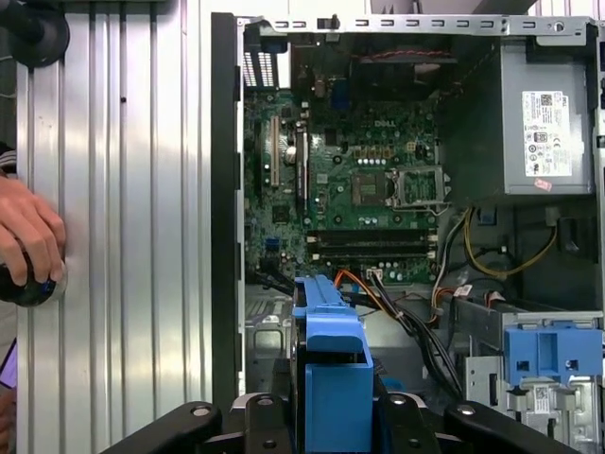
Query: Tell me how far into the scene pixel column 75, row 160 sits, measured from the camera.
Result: about 48.7 centimetres
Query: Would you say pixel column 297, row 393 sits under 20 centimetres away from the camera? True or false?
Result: true
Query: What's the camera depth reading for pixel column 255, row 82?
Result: about 45.1 centimetres
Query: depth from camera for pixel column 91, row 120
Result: about 49.1 centimetres
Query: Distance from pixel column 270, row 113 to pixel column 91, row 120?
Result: about 24.0 centimetres
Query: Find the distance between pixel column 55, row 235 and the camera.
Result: about 45.6 centimetres
